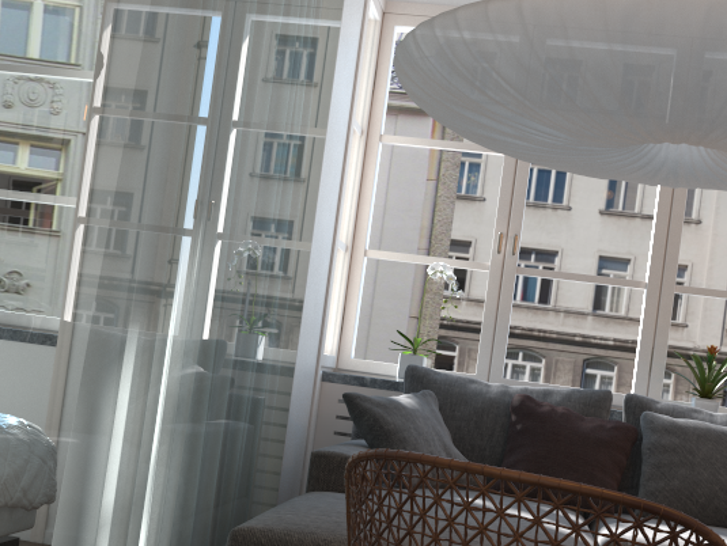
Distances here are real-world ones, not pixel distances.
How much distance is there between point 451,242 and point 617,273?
885 centimetres

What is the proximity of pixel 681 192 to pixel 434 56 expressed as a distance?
2814 millimetres

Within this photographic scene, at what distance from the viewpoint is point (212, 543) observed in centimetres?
356

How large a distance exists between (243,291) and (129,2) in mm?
1339

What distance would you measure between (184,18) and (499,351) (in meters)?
2.96

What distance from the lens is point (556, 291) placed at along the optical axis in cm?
6095

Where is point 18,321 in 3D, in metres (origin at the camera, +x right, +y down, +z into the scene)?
(-0.59, 0.08, 2.03)

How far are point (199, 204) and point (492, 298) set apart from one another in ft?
8.48

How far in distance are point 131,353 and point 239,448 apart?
1.21m

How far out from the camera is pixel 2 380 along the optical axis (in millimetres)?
1992

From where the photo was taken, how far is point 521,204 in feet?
17.8

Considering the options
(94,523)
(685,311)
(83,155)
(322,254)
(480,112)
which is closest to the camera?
(83,155)

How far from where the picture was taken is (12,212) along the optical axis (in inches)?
77.5

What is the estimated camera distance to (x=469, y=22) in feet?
8.65

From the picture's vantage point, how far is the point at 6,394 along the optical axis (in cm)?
201

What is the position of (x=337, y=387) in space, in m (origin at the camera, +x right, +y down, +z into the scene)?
(-0.11, 0.49, 5.13)

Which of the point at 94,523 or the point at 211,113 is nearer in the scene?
the point at 94,523

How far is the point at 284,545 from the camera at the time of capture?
2.90 meters

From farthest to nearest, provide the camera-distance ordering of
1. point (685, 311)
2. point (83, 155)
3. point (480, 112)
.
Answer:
1. point (685, 311)
2. point (480, 112)
3. point (83, 155)

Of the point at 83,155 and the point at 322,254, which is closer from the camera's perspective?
the point at 83,155

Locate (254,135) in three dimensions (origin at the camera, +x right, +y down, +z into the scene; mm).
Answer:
(-317, -399, 3510)

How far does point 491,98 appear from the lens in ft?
9.27

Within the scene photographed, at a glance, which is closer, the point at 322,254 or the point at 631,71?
the point at 631,71
